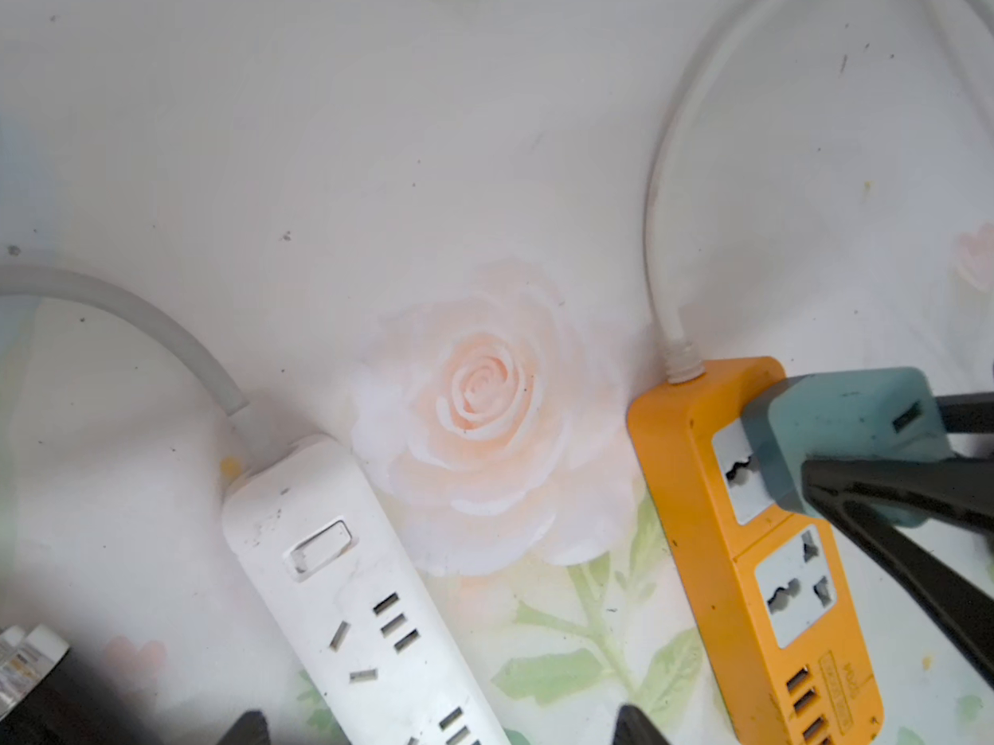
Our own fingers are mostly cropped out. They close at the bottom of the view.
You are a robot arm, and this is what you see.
Question: In a straight line, how far is the orange strip at pixel (x=772, y=614) from the fingertips? Answer in inches.
Answer: 6.5

